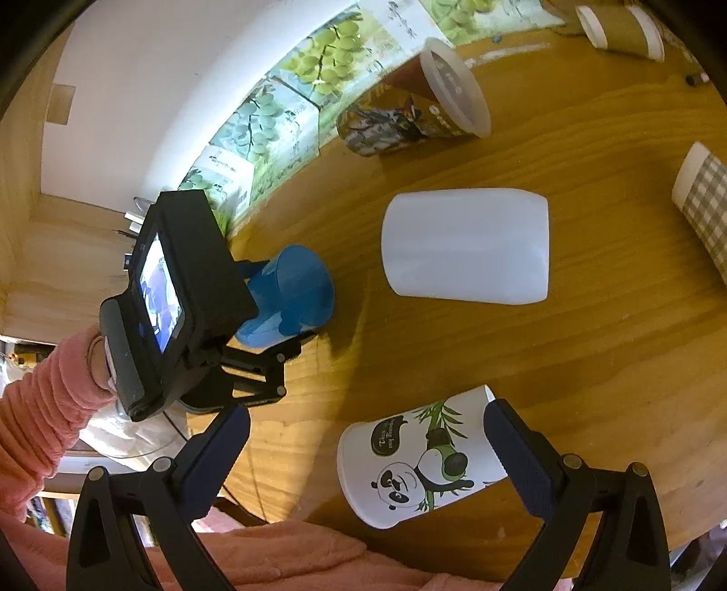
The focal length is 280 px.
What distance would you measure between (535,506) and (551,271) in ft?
0.442

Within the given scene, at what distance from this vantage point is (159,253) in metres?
0.114

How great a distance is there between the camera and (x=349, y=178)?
25.5cm

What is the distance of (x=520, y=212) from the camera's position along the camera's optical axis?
11.0cm

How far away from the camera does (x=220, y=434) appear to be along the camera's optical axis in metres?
0.083

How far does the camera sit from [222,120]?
0.290 metres

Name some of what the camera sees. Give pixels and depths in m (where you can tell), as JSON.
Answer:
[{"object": "white panda-print paper cup", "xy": [422, 459], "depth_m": 0.120}, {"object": "brown paper cup", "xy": [623, 27]}, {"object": "large white plastic cup", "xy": [468, 245], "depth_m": 0.126}, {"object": "checked cup", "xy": [704, 200]}, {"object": "printed cup", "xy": [400, 122], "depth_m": 0.163}]

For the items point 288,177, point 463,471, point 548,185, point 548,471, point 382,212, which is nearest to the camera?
point 548,471

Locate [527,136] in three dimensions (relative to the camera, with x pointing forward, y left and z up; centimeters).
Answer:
(15.2, -12.1, 14.0)

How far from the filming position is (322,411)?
0.778 feet

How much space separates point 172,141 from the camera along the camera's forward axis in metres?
0.291

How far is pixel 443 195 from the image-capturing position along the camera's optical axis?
134mm

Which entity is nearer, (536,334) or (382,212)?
(536,334)

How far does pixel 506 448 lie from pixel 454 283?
0.277 feet

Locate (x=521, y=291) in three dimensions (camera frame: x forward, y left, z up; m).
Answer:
(0.121, -0.075, 0.015)

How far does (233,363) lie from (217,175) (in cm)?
40.2

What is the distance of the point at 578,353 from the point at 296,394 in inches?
9.41

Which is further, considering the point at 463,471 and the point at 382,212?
the point at 382,212
